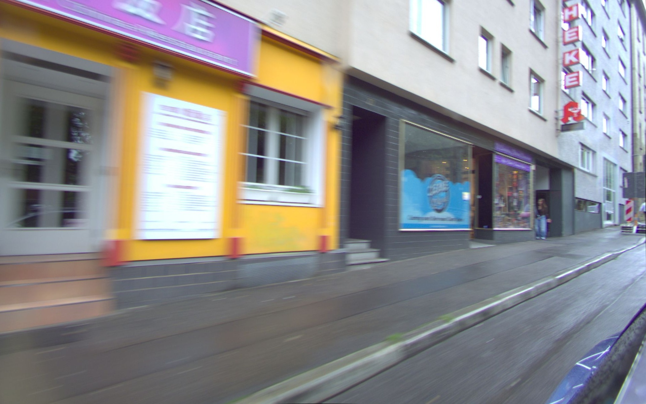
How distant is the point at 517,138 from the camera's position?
35.7 ft

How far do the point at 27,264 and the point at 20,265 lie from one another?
7cm

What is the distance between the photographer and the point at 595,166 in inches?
761

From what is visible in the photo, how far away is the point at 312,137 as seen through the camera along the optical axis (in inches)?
239

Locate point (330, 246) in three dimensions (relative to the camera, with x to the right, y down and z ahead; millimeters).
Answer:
(200, 807, 5833)

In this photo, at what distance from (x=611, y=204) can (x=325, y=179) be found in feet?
79.3

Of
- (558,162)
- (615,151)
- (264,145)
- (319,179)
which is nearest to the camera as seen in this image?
(319,179)

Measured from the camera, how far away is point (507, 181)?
1326cm

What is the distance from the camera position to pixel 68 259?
448cm

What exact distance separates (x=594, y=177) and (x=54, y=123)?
2313 cm

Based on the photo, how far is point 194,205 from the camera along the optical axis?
171 inches

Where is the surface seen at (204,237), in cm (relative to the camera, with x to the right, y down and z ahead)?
(-151, 50, 443)

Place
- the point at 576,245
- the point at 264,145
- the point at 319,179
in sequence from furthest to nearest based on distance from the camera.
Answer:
1. the point at 576,245
2. the point at 264,145
3. the point at 319,179

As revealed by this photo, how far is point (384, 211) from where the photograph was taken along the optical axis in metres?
7.02

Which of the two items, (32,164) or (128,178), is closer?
(128,178)

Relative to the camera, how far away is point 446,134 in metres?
8.44

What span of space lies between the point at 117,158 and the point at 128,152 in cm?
13

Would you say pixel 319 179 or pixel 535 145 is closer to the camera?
pixel 319 179

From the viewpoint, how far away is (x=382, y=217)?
23.1 feet

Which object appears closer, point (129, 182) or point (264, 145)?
point (129, 182)

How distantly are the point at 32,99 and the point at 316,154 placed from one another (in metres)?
4.05

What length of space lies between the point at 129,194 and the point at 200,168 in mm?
895

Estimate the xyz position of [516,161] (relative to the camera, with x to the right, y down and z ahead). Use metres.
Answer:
(6.71, -1.19, 11.35)
